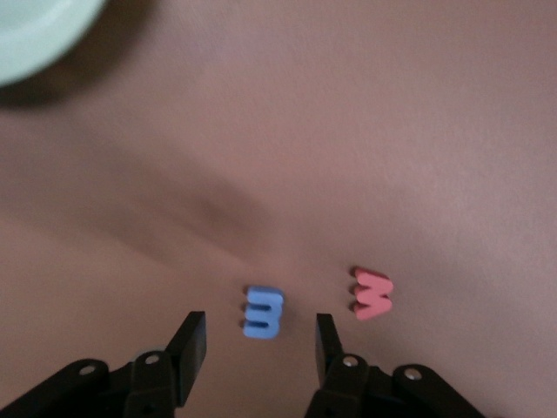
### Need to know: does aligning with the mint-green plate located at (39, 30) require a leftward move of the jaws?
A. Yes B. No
A

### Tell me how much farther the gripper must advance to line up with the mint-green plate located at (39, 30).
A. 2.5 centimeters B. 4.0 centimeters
A

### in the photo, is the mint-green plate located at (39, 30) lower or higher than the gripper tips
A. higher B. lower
A

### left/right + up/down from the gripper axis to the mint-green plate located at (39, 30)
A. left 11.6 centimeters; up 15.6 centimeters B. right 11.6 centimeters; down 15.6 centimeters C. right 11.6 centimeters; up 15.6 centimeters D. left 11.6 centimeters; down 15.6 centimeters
A

